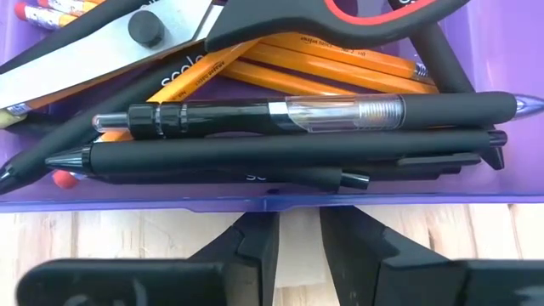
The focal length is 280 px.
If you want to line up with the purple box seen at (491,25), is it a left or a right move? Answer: right
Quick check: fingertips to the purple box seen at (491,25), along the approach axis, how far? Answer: 3.9 centimeters
